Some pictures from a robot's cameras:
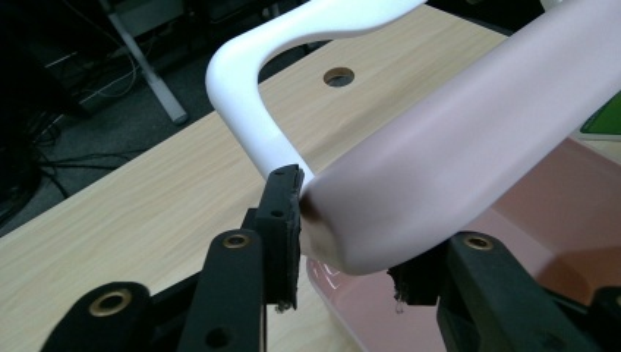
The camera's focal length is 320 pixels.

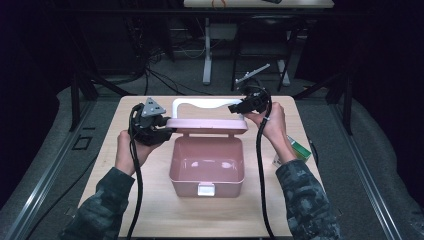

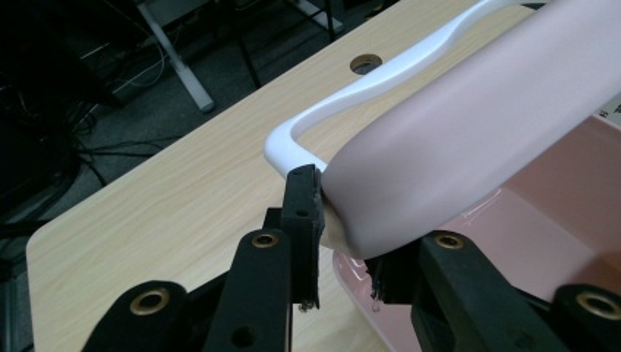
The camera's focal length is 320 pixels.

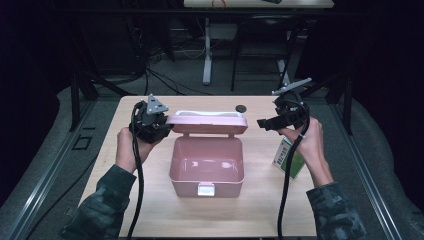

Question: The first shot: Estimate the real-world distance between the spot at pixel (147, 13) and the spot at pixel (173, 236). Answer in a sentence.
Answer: Between the spot at pixel (147, 13) and the spot at pixel (173, 236), the distance is 144 cm.

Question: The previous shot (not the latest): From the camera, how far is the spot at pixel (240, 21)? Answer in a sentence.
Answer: By my estimate, the spot at pixel (240, 21) is 184 cm from the camera.

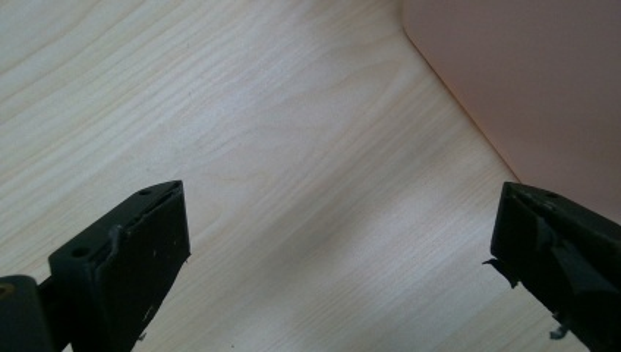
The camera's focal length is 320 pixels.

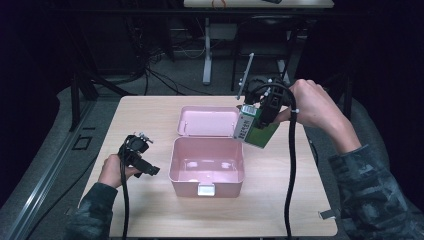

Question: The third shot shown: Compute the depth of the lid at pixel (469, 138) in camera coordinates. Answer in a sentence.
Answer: From the lens, the lid at pixel (469, 138) is about 8 cm away.

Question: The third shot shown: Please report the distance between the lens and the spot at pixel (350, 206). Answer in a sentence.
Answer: The spot at pixel (350, 206) is at a depth of 8 cm.

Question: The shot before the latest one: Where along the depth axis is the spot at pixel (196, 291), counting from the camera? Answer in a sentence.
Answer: The spot at pixel (196, 291) has a depth from the camera of 17 cm.

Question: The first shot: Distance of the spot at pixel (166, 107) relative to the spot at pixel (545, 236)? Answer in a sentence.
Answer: The spot at pixel (166, 107) lies at a distance from the spot at pixel (545, 236) of about 153 cm.

